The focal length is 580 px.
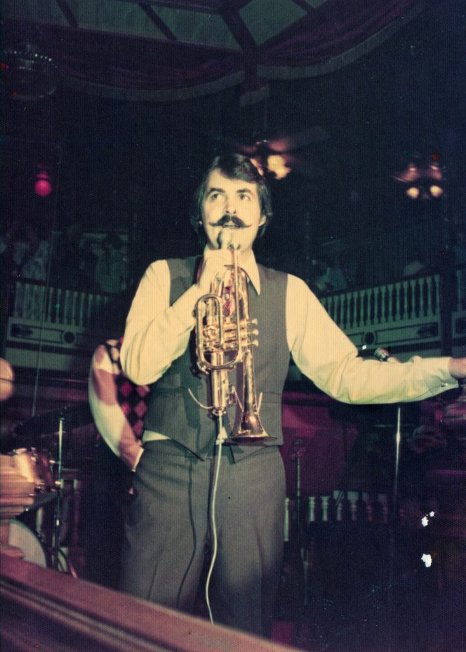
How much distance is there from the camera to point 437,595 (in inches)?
56.5

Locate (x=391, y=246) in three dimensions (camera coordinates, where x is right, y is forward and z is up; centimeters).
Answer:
(201, 731, 101)

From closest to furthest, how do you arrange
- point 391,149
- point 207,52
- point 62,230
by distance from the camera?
point 207,52 → point 391,149 → point 62,230

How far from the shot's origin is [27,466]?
1.30 meters

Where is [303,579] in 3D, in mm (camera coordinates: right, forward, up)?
(388, 3184, -1397)

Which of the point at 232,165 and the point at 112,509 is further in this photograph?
the point at 112,509

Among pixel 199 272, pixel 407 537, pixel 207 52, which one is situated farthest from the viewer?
pixel 407 537

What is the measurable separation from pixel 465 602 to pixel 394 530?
1482 mm

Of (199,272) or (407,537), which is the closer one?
(199,272)

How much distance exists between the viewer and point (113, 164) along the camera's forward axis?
4.95 m

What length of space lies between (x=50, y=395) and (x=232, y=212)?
5496mm

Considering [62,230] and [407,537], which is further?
[62,230]

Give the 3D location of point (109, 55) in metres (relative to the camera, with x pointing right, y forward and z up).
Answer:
(-0.53, 2.46, 1.15)

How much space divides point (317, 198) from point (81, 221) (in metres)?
3.31

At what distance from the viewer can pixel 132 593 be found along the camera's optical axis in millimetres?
1230

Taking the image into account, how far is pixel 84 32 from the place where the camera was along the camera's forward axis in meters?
2.47

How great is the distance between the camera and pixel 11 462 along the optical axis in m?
1.22

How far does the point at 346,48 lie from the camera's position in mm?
1866

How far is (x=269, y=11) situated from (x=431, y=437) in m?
1.94

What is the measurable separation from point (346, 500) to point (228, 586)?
2.72 m

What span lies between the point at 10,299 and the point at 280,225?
371cm

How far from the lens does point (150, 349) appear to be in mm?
1267

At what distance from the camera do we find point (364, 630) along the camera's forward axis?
216 centimetres
